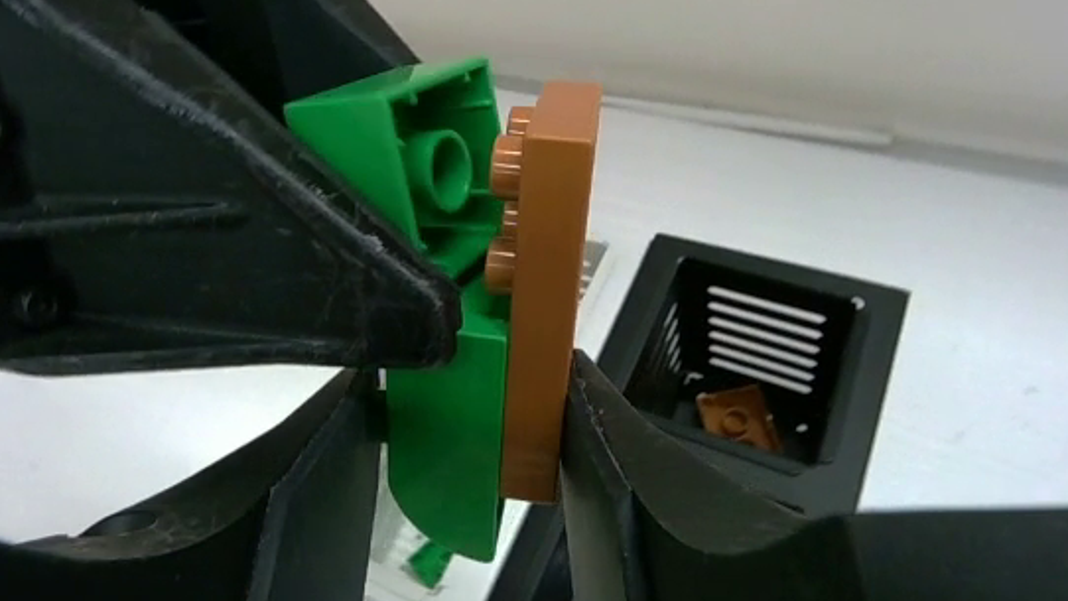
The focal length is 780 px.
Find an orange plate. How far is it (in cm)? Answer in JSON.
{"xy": [546, 284], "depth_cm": 11.5}
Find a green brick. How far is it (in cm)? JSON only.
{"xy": [450, 450], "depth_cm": 12.8}
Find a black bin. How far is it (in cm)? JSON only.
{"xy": [783, 276], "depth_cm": 32.4}
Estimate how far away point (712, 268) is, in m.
0.338
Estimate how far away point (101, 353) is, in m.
0.120
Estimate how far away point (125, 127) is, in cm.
11.1
